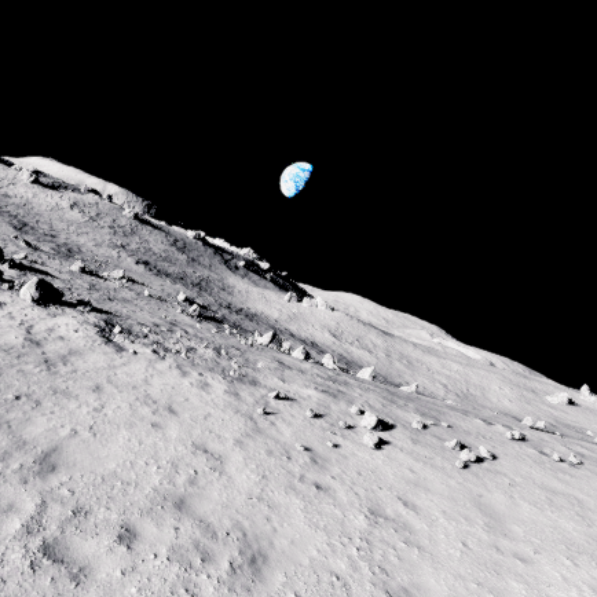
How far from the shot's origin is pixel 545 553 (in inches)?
336

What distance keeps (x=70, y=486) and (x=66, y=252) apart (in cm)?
5089

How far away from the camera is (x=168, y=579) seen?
5811mm

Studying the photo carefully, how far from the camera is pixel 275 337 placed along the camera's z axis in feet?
113

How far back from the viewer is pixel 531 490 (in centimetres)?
1141

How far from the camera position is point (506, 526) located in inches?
367

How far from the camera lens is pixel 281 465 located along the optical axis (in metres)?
9.81

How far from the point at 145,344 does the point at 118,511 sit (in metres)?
11.4

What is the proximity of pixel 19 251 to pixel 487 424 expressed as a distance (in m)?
41.9

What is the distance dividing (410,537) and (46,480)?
676 cm

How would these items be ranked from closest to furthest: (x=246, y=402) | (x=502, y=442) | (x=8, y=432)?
(x=8, y=432)
(x=246, y=402)
(x=502, y=442)

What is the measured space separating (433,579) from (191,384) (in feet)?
30.6

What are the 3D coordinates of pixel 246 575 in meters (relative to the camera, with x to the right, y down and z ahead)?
(-0.78, 4.21, 6.25)

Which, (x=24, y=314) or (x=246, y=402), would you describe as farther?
(x=24, y=314)

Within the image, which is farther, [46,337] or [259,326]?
[259,326]

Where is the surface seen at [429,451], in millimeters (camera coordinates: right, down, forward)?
(3904, 4634, 12743)

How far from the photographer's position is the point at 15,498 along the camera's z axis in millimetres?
6616

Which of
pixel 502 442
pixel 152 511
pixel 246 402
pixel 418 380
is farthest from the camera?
pixel 418 380

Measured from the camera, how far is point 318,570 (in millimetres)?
6760

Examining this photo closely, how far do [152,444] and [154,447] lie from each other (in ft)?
0.42

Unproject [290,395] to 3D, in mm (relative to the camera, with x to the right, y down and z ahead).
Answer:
(-277, 3578, 15536)

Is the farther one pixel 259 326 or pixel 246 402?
pixel 259 326

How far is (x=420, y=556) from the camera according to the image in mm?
7658
